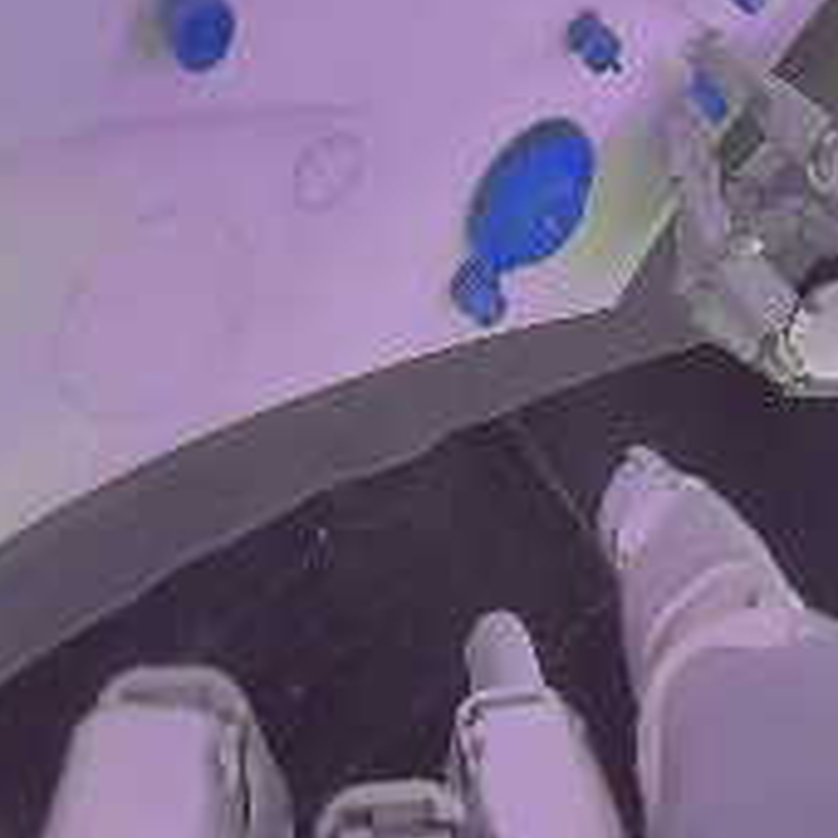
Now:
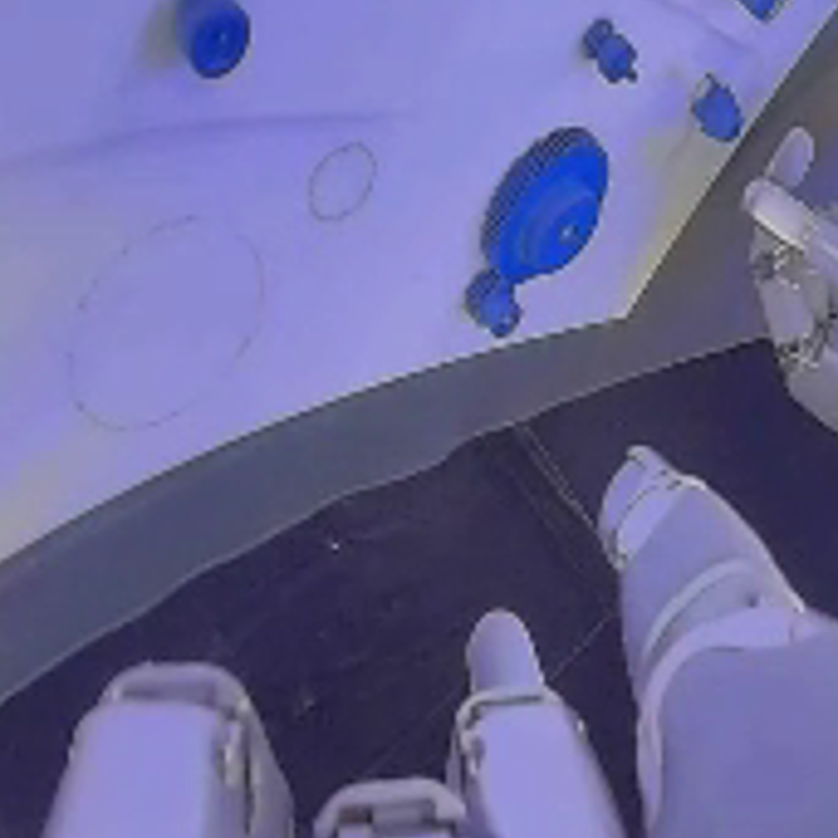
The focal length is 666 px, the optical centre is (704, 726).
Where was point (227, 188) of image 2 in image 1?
[214, 180]
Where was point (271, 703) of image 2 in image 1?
[262, 695]
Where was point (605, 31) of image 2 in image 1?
[590, 23]
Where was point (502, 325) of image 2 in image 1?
[487, 315]
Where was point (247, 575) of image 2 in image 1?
[236, 565]
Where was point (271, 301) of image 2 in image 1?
[258, 291]
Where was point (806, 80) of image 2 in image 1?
[795, 74]
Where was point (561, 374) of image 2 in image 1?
[548, 365]
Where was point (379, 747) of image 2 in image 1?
[372, 734]
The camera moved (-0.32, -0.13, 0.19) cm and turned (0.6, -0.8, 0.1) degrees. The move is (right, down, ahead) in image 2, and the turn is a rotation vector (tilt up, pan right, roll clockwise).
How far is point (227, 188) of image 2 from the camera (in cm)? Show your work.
Match in image 1: (214, 180)
Lens distortion: too large to triangulate
Depth by eye ~ 12.9 cm
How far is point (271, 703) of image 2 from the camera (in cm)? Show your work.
Match in image 1: (262, 695)
Lens distortion: too large to triangulate
Depth by eye ~ 68.8 cm
